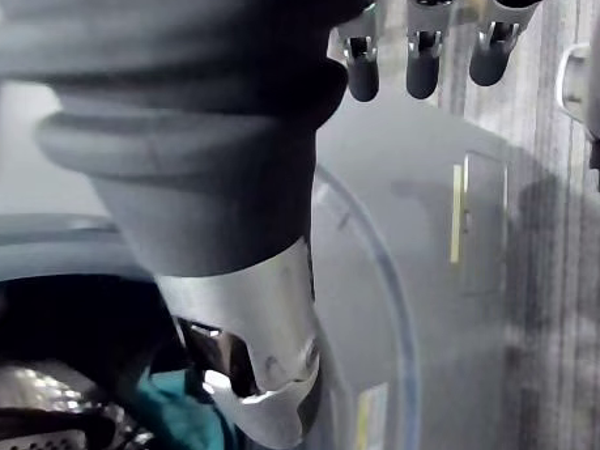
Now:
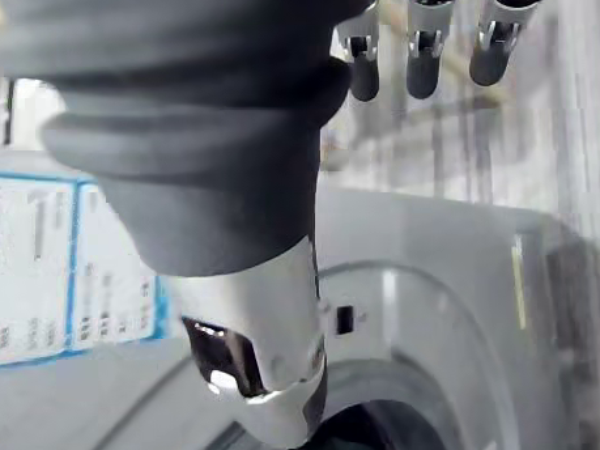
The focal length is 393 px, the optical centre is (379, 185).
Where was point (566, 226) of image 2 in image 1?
[539, 162]
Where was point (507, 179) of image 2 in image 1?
[481, 101]
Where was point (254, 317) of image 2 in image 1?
on the gripper
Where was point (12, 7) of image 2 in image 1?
on the gripper
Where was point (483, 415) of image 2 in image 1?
[369, 353]
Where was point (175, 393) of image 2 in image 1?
out of view
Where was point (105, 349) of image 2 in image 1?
out of view
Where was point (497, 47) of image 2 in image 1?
on the gripper
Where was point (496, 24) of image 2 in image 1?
on the gripper
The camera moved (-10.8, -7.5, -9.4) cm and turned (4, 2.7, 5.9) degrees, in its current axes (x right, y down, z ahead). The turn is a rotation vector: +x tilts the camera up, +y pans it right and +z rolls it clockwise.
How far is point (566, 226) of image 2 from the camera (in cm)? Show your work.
Match in image 1: (539, 162)
Lens distortion: small
With the camera's turn undone = (539, 162) rotated by (-4, -2.7, -5.9) degrees = (516, 175)
Disparity in y = 175 - 226 = -51 px
Pixels from centre = 175 - 185 = -10 px
Depth = (focal length * move down - pixels from centre * move ahead) / disparity = (393 * (-7.5) - (-10) * (-9.4)) / (-51) = (-2947.5 - 94) / (-51) = -3041.5 / (-51) = 59.6 cm
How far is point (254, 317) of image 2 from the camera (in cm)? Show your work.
Match in image 1: it moves with the camera, so can't triangulate
Depth ~ 6.5 cm
